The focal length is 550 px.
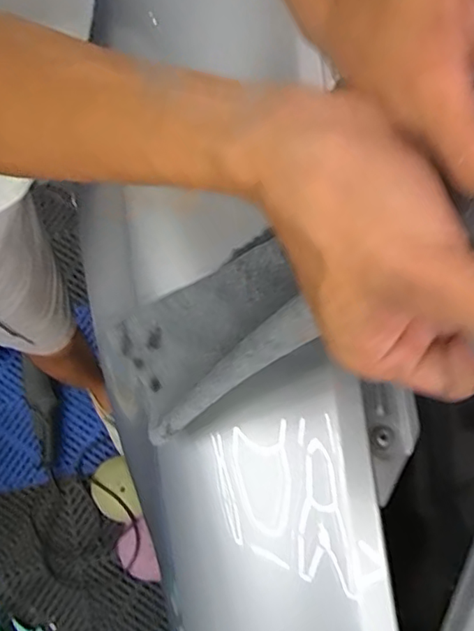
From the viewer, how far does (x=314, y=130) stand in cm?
19.2

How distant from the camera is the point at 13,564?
1.197 m

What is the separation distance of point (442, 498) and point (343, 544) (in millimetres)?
93

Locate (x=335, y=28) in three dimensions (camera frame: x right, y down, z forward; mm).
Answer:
(38, -111, 223)

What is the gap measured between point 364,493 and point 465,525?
0.096 m

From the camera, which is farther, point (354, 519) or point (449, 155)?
point (354, 519)

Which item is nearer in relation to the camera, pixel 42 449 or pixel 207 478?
pixel 207 478

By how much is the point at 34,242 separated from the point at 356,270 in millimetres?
573

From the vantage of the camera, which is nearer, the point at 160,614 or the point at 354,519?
the point at 354,519

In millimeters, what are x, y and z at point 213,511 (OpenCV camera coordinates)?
(-22, 179, 495)

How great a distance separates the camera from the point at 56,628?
3.796ft

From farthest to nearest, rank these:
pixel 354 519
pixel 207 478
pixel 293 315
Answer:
pixel 207 478
pixel 354 519
pixel 293 315

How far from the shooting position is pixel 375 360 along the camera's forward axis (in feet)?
0.699

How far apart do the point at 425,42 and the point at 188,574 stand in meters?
0.456

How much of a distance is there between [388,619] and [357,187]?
11.79 inches

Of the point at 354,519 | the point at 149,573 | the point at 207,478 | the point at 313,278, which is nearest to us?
the point at 313,278

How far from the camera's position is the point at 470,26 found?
17.8 centimetres

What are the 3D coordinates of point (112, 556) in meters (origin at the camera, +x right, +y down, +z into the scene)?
(-0.281, 0.543, 1.209)

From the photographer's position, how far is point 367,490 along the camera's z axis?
1.249 ft

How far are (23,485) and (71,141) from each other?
3.877ft

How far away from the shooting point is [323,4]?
23.0 centimetres

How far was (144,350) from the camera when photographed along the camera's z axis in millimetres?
486

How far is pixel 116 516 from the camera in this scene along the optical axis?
120.7 cm
